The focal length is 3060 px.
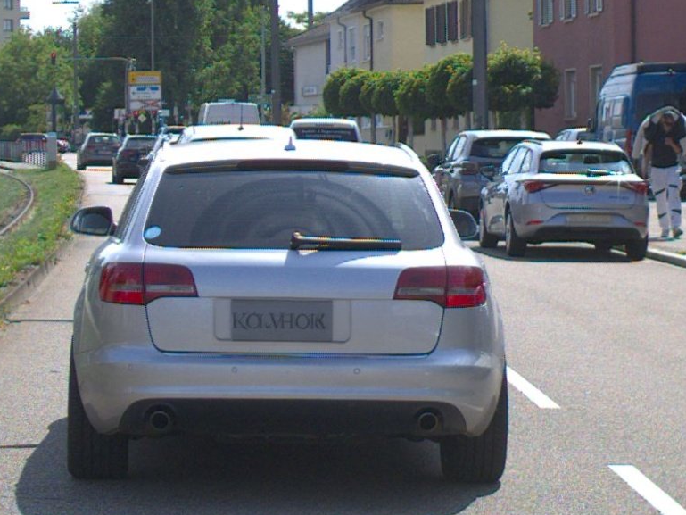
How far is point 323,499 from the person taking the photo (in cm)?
1254

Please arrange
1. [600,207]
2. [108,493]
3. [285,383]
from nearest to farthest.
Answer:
[285,383] → [108,493] → [600,207]

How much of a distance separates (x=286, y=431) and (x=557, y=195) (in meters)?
25.9

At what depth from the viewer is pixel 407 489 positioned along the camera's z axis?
12965 millimetres

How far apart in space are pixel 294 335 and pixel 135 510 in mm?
950

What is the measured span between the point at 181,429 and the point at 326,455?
2.15 ft

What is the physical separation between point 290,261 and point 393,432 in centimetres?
77

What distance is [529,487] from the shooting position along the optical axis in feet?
41.0

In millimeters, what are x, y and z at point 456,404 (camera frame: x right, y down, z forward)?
(435, 559, 11758)

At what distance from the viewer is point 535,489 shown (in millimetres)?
12642

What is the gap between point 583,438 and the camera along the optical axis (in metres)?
15.2

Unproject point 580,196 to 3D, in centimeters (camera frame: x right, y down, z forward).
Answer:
(290, -74, 3731)

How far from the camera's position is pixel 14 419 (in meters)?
15.6

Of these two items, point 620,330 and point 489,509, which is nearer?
point 489,509

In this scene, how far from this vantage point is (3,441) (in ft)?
48.2

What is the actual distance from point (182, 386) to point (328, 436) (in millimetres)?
592

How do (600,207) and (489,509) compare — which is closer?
(489,509)

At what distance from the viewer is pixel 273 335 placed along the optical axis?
39.0 ft

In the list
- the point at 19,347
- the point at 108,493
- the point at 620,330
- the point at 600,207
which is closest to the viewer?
the point at 108,493

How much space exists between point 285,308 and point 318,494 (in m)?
0.98

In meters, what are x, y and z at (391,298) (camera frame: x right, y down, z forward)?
(0.18, 0.16, 11.80)

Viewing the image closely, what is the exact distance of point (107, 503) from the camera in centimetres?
1229
